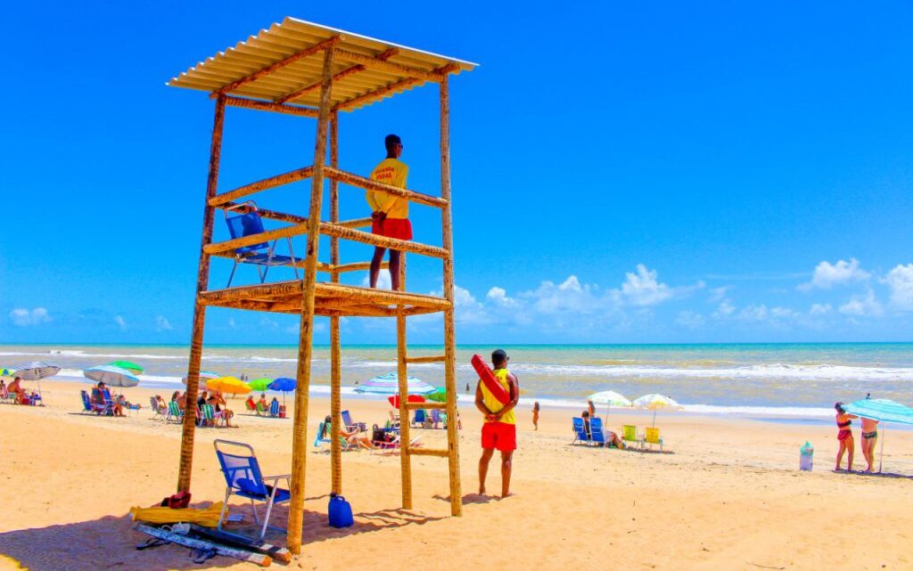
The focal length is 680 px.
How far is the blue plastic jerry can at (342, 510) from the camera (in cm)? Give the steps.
Edges: (340, 494), (340, 528)
Actual size ~ 34.3 cm
Size in the image = 528 - 494 = 34 px
Depth = focal length * actual size / size in the image = 680 * 34.3 / 34 = 686.0 cm
